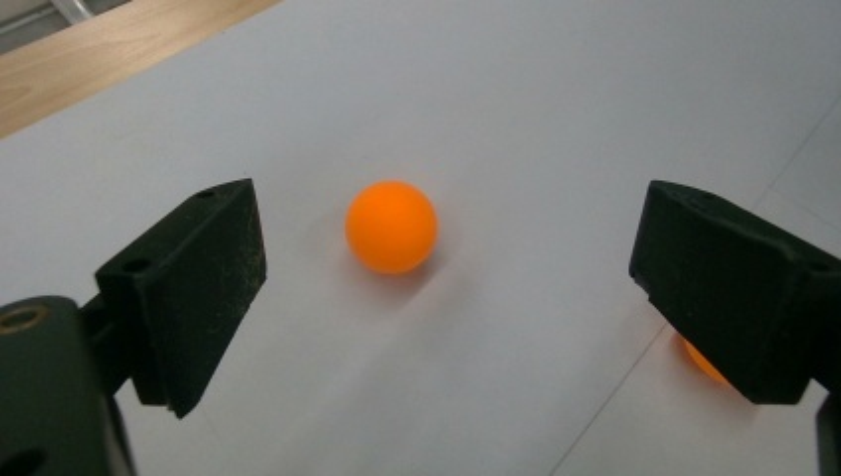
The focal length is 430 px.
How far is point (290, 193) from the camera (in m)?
0.216
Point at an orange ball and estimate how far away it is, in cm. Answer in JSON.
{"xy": [389, 223], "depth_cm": 17.2}
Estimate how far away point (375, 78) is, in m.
0.257
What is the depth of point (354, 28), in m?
0.278
